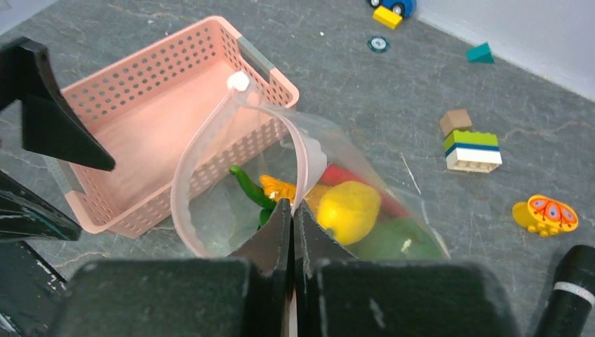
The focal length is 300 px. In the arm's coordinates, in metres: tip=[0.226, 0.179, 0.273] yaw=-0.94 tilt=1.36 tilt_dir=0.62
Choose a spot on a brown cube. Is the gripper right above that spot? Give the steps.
Brown cube: pixel (455, 121)
Where the gripper would land: (289, 276)
Error right in the picture: about 0.249 m
Error up in the picture: about 0.217 m
Picture right, in the arm's axes = (cos(yaw), sin(yaw)) = (cos(-0.94), sin(-0.94)) = (0.590, -0.808)
Picture up, in the arm's axes = (-sin(yaw), cos(yaw)) = (0.808, 0.590)
Move = error right * picture right + error up * picture up = 0.249 * (0.590, -0.808) + 0.217 * (0.808, 0.590) = (0.322, -0.073) m
Goal = tip + move = (0.226, 0.179) + (0.322, -0.073) = (0.548, 0.106) m
Distance to move = sqrt(0.322^2 + (-0.073)^2) = 0.330 m
Lined up (within 0.02 m)? 0.330 >= 0.02, so no
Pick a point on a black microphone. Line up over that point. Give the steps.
Black microphone: pixel (571, 301)
Where the gripper would land: (289, 276)
Error right in the picture: about 0.327 m
Error up in the picture: about -0.032 m
Picture right, in the arm's axes = (cos(yaw), sin(yaw)) = (cos(-0.94), sin(-0.94)) = (0.590, -0.808)
Picture up, in the arm's axes = (-sin(yaw), cos(yaw)) = (0.808, 0.590)
Move = error right * picture right + error up * picture up = 0.327 * (0.590, -0.808) + (-0.032) * (0.808, 0.590) = (0.167, -0.283) m
Goal = tip + move = (0.226, 0.179) + (0.167, -0.283) = (0.393, -0.104) m
Distance to move = sqrt(0.167^2 + (-0.283)^2) = 0.329 m
Lined up before moving (within 0.02 m)? 0.329 >= 0.02, so no
